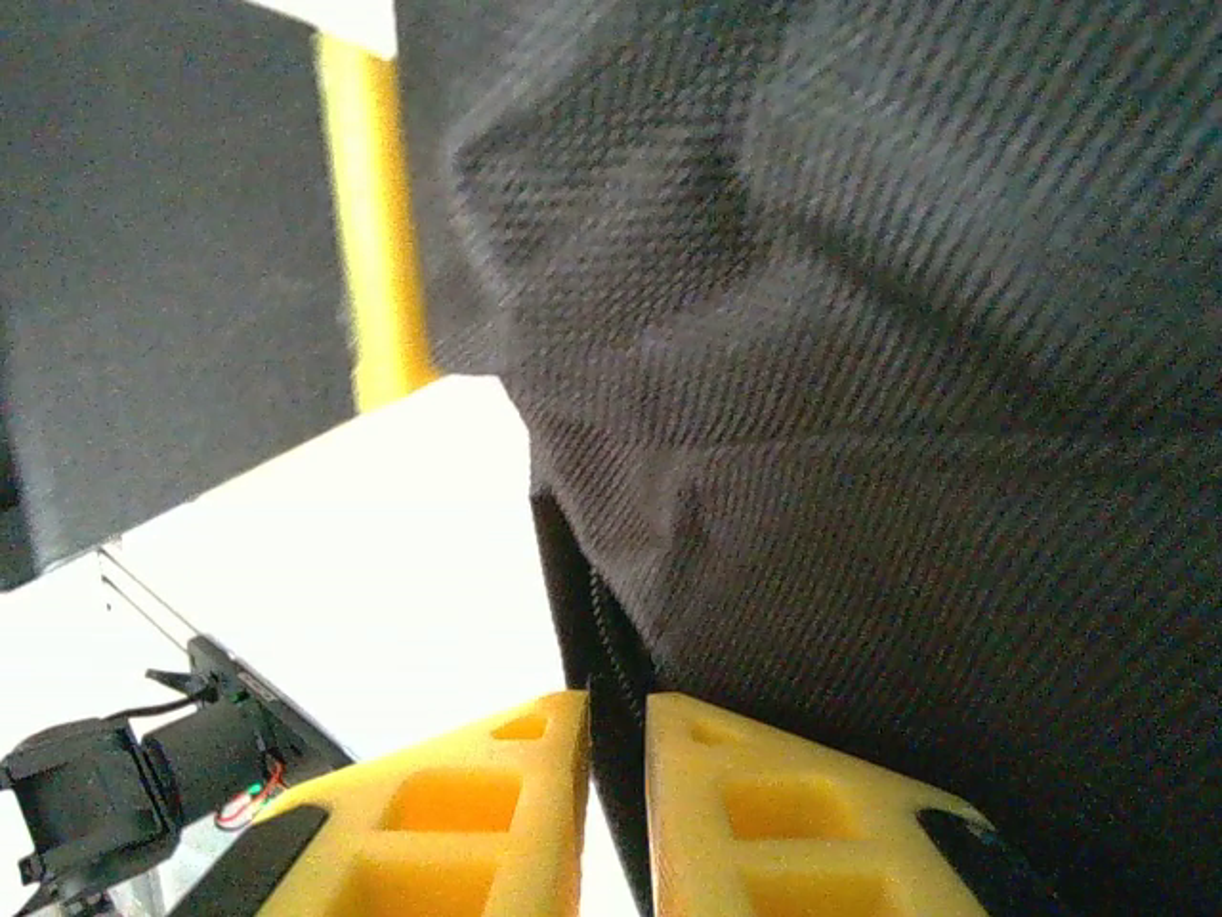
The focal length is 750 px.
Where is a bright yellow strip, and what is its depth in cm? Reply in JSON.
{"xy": [375, 230], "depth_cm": 6.9}
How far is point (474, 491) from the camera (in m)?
0.295
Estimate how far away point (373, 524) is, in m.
0.350
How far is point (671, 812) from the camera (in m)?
0.064
